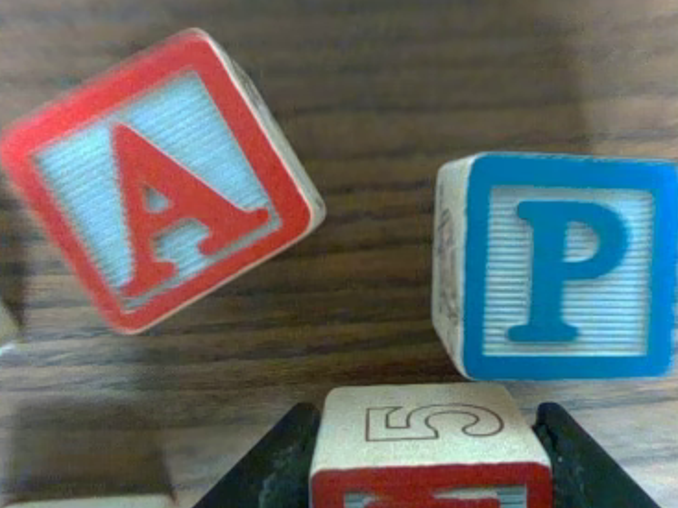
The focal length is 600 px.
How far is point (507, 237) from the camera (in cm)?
7.9
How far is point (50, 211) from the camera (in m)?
0.073
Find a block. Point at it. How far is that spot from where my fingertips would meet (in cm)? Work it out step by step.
Where the fingertips would meet: at (414, 438), depth ≈ 9.5 cm
Block: at (167, 189), depth ≈ 7.4 cm
Ahead = object depth - fingertip depth = 7.4 - 9.5 = -2.1 cm
Right of the fingertips ≈ -3.0 cm
Down from the fingertips ≈ -3.8 cm
Straight-line distance = sqrt(ahead^2 + right^2 + down^2) = sqrt((-2.1)^2 + (-3.0)^2 + (-3.8)^2) = 5.3 cm
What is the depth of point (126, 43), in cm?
10.1
